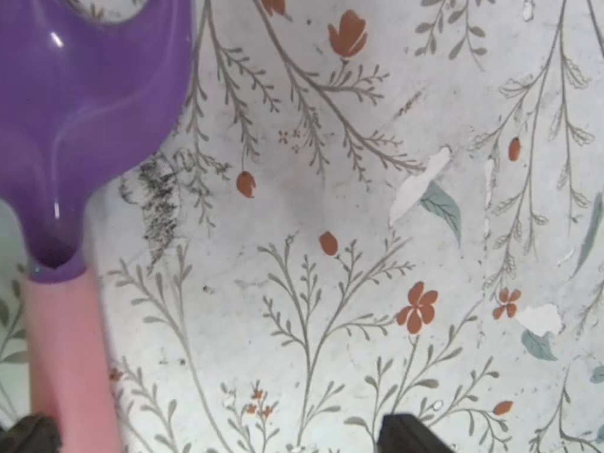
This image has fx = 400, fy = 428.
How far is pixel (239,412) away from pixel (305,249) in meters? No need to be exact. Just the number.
0.06
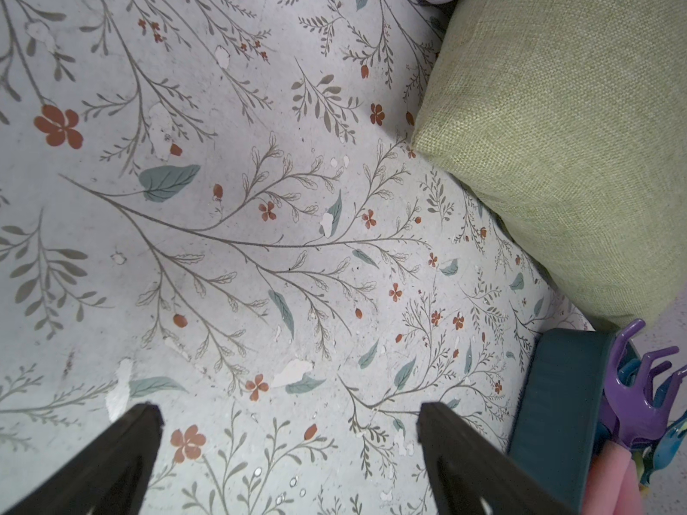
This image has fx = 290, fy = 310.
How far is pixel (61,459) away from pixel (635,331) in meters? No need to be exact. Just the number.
0.50
